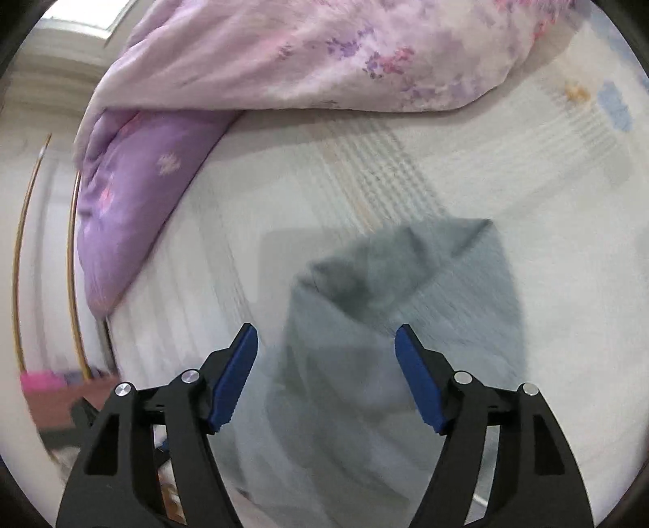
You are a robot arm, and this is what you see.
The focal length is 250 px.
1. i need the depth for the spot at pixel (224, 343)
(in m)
It's 0.240 meters away.
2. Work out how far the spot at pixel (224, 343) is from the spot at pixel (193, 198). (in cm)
About 18.2 centimeters, straight-line.
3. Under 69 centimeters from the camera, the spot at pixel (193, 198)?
Yes.
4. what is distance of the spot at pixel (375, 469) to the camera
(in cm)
The spot at pixel (375, 469) sits about 16.0 centimeters away.
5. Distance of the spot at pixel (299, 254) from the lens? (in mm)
Looks like 201 millimeters.
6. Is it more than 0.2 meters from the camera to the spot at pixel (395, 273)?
No.
